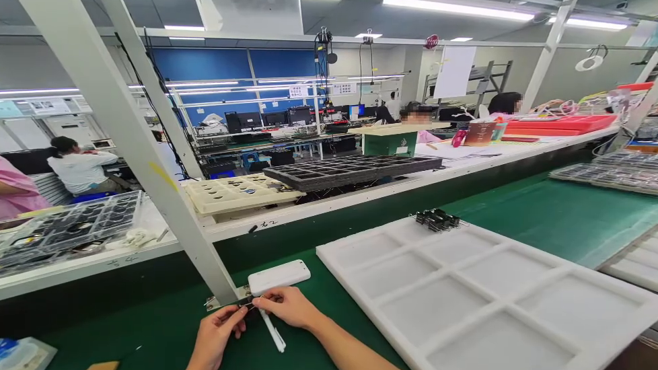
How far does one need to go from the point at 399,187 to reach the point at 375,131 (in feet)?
1.057

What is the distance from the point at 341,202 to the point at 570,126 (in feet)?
4.779

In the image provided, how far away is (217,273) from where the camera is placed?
0.403 metres

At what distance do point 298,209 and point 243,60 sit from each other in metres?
5.443

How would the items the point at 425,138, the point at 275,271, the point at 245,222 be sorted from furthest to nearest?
the point at 425,138 → the point at 275,271 → the point at 245,222

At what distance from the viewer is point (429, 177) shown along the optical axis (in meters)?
0.716

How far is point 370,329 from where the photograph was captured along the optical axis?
0.397m

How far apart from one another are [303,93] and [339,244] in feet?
11.838

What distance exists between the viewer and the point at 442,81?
43.84 inches

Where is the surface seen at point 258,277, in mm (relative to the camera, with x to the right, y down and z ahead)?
(-176, 306, 503)

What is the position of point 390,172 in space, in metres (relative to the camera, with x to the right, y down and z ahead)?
(0.149, -0.040, 0.550)

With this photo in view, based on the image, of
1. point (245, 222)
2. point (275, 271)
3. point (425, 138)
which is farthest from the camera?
point (425, 138)

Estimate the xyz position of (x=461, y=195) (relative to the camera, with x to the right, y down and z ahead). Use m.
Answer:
(1.053, 0.111, 1.846)

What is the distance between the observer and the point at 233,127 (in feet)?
11.154

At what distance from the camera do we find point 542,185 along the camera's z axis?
1.186 meters

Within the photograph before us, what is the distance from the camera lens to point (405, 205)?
4.740 ft

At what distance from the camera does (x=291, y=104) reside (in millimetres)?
3424

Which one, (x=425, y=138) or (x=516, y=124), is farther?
(x=425, y=138)

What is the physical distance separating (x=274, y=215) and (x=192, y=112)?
3.757 metres

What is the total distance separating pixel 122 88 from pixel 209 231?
12.88 inches

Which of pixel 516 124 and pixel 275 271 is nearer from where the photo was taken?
pixel 275 271

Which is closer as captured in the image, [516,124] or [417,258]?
[417,258]

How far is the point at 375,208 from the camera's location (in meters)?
1.270
